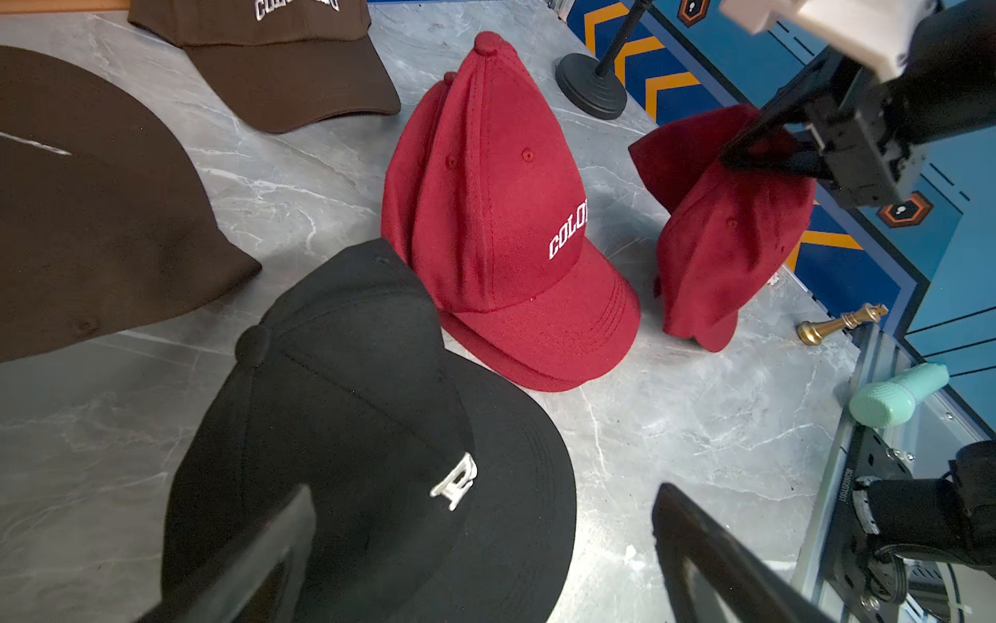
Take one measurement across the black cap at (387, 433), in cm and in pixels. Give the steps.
Actual span: about 21.4 cm
Edges: (204, 418), (565, 448)
Span in the image = sqrt((565 - 204)^2 + (448 - 418)^2) = 362 px
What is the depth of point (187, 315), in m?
0.22
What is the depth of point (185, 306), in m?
0.19
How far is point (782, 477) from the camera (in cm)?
34.0
